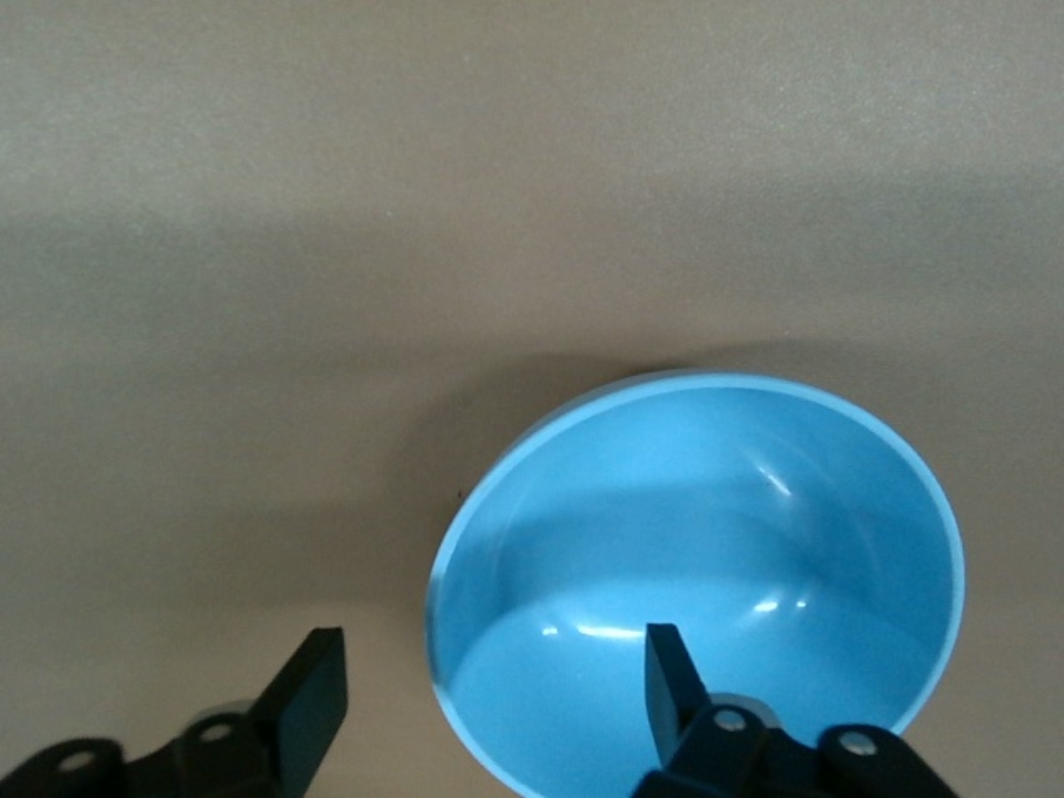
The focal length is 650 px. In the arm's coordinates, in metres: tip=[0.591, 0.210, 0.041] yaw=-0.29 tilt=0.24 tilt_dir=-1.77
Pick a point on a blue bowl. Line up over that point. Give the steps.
Blue bowl: pixel (743, 511)
Spot straight below the gripper: (500, 579)
Gap right in the image ≈ 0.074 m
Gap up in the image ≈ 0.017 m
Image right, in the arm's axes = (cos(yaw), sin(yaw)) = (cos(-0.29), sin(-0.29)) = (0.958, -0.286)
Image up, in the arm's axes = (-sin(yaw), cos(yaw)) = (0.286, 0.958)
Move = gap right × image right + gap up × image up = 0.074 × (0.958, -0.286) + 0.017 × (0.286, 0.958) = (0.076, -0.005) m
Target = tip + move = (0.591, 0.210) + (0.076, -0.005) = (0.667, 0.205) m
Distance to move = √(0.076² + (-0.005)²) = 0.076 m
Lined up already (within 0.02 m)? 0.076 ≥ 0.02, so no
